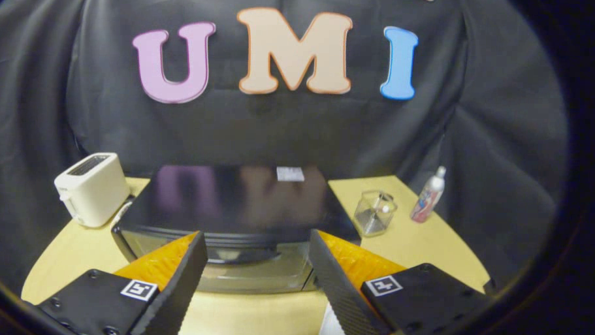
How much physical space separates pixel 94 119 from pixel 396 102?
116.9 cm

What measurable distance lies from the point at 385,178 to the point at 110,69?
3.822 feet

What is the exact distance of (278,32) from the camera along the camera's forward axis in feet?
1.675

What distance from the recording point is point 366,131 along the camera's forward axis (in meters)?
0.737

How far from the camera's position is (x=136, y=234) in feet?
0.661

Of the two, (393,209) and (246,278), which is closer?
(246,278)

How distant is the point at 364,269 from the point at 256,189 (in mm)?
259

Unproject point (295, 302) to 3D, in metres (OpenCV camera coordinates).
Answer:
(0.010, 0.283, 0.317)

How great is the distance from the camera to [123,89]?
0.514 meters

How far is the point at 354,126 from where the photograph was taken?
28.35 inches

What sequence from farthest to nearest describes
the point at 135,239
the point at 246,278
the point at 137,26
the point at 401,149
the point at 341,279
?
1. the point at 401,149
2. the point at 137,26
3. the point at 246,278
4. the point at 135,239
5. the point at 341,279

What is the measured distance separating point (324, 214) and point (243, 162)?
49.5 centimetres

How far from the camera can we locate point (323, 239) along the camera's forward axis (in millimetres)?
133

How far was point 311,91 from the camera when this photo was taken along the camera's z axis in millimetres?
629

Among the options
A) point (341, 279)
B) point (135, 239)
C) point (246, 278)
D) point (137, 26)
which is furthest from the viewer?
point (137, 26)

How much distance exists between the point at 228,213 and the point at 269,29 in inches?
23.03

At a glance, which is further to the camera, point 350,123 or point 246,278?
point 350,123

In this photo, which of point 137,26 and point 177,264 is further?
point 137,26

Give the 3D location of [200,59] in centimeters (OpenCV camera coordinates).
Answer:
(-28.2, -37.6, 52.3)

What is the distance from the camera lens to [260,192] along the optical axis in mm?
328

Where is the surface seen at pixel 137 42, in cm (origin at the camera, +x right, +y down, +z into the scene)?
(-51.7, -48.2, 44.3)

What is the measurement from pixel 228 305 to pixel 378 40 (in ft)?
2.985

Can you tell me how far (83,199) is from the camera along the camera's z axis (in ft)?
1.011
